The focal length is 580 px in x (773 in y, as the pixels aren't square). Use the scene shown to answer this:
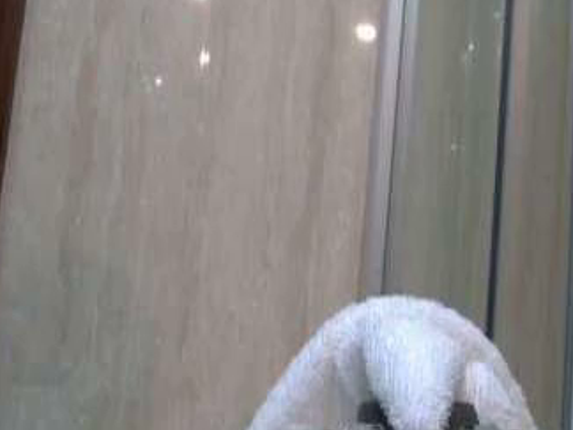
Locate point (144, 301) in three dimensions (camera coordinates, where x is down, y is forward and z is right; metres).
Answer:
(0.091, 0.854, -0.194)

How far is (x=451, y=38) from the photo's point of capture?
922 mm

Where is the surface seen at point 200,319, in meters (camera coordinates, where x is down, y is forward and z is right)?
(0.112, 0.859, -0.118)

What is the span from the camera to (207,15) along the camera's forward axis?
0.900 metres

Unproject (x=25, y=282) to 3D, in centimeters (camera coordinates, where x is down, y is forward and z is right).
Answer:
(6.8, 84.3, -34.4)

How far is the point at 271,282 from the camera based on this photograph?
0.874m

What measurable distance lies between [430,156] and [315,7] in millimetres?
254

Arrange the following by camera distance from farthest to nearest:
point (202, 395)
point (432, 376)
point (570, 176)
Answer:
1. point (202, 395)
2. point (570, 176)
3. point (432, 376)

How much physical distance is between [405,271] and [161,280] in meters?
0.357

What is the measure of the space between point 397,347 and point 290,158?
701mm

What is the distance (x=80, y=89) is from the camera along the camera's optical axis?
0.873 metres

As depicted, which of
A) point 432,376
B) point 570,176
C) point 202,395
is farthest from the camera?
point 202,395

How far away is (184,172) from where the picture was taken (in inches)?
34.53

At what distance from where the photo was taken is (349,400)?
214 mm

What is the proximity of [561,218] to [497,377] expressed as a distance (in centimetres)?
29.5

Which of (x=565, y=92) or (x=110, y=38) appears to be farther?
(x=110, y=38)

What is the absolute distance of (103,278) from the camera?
2.798 ft

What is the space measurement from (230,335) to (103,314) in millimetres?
173

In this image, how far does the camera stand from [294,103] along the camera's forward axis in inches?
35.53

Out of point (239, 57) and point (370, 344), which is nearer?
point (370, 344)

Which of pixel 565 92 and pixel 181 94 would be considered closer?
pixel 565 92

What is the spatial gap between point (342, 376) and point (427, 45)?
0.768 m

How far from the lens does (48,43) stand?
2.868ft
